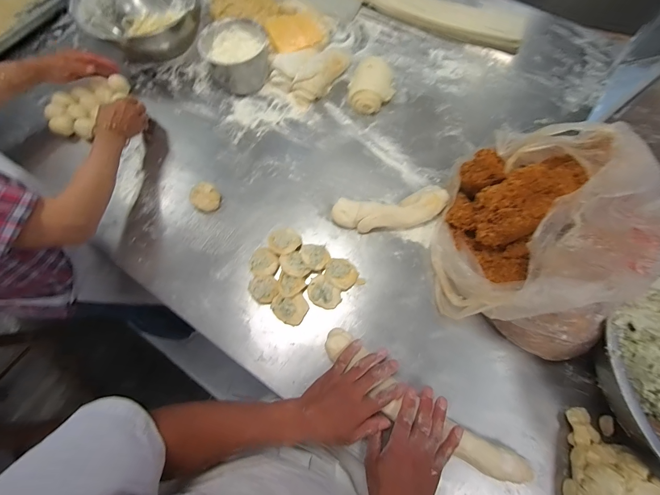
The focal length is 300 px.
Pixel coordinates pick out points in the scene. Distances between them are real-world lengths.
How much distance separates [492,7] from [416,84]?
45.9 centimetres

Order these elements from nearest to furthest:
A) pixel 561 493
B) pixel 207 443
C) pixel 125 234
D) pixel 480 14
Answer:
pixel 207 443 → pixel 561 493 → pixel 125 234 → pixel 480 14

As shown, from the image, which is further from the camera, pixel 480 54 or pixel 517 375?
pixel 480 54

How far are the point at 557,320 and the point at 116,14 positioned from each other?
4.001 ft

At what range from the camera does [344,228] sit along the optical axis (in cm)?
61.1

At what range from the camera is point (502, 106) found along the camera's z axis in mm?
796

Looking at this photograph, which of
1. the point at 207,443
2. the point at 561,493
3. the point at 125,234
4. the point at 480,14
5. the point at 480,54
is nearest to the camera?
the point at 207,443

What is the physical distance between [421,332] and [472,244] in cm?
20.1

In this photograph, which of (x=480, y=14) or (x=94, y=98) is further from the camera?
(x=480, y=14)

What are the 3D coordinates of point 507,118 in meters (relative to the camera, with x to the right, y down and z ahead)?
(0.474, -0.345, 0.798)

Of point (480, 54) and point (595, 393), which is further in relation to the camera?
point (480, 54)

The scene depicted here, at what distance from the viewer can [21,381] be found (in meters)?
1.355

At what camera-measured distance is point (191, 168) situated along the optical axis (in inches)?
26.91

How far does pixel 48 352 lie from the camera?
4.595ft

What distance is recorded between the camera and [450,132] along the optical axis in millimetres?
700

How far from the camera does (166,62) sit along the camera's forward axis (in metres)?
0.780

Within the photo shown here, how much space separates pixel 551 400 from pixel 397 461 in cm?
29.2

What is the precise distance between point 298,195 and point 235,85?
32.6cm

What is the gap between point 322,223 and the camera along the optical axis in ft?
2.032

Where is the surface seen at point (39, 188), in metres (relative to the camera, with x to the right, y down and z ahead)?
(-0.535, -0.109, 0.548)

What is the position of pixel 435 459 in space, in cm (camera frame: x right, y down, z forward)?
(15.7, 31.4, 44.2)

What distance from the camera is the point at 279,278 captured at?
55.7cm

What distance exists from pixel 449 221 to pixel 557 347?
0.267m
